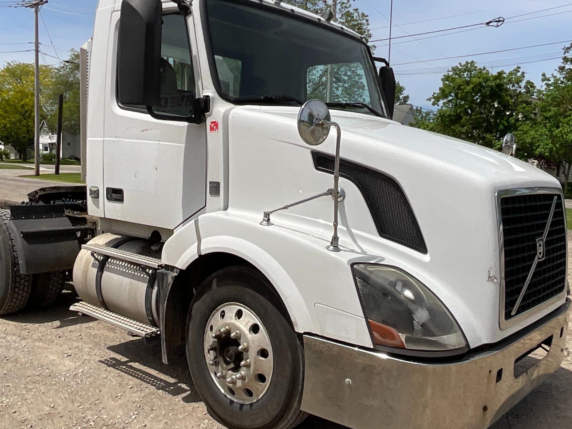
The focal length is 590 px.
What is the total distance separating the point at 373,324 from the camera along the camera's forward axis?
9.51 feet

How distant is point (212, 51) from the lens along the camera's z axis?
3865mm

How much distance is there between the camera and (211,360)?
3703 mm

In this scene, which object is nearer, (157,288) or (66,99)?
(157,288)

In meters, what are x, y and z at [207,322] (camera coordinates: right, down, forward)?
(-0.50, 0.68, 3.74)

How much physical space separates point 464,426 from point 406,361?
47 cm

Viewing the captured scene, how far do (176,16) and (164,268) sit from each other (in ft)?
5.61

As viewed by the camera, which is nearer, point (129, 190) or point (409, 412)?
point (409, 412)

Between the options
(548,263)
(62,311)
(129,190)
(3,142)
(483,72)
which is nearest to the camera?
(548,263)

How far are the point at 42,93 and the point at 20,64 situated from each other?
10643 mm

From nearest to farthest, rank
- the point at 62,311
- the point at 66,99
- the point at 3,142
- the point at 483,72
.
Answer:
the point at 62,311 < the point at 483,72 < the point at 66,99 < the point at 3,142

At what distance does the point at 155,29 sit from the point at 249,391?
87.5 inches

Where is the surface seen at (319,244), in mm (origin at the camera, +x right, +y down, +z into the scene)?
(176, 161, 3121)

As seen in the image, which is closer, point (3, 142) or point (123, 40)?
point (123, 40)

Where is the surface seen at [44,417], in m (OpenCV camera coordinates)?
(-1.56, 1.31, 3.81)

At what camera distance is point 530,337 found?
333 cm

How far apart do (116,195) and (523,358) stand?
3122mm

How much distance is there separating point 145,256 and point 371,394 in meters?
2.14

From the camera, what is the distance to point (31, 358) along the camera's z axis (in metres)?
4.87

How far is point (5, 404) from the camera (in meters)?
3.98

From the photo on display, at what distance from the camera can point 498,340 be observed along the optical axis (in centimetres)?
307

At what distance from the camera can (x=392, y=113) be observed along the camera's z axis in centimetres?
510

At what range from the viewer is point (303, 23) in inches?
177
